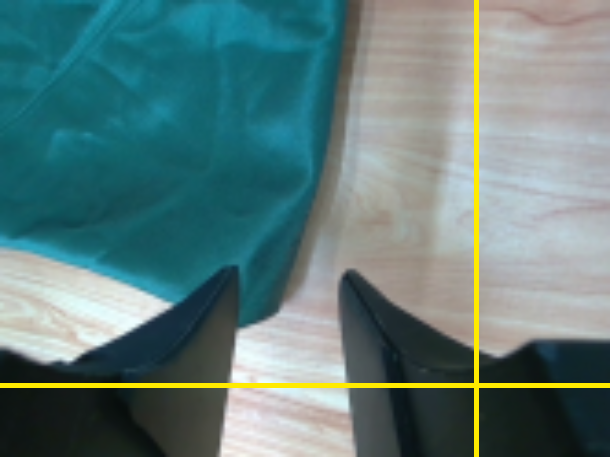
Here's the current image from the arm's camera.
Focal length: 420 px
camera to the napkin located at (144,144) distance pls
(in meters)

0.197 meters

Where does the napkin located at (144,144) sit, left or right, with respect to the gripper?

left

